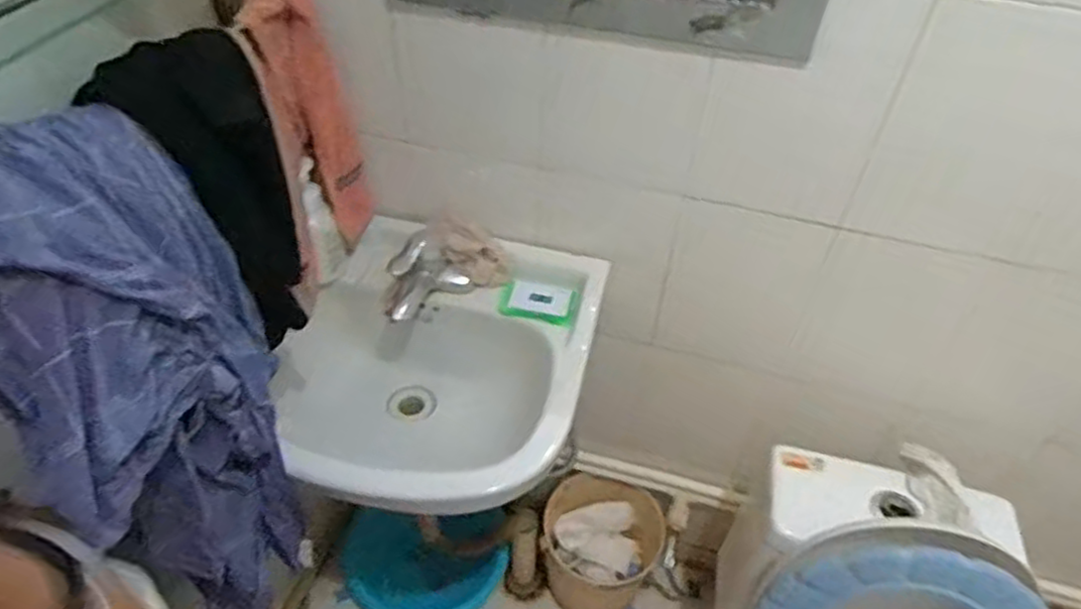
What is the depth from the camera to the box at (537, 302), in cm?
104.0
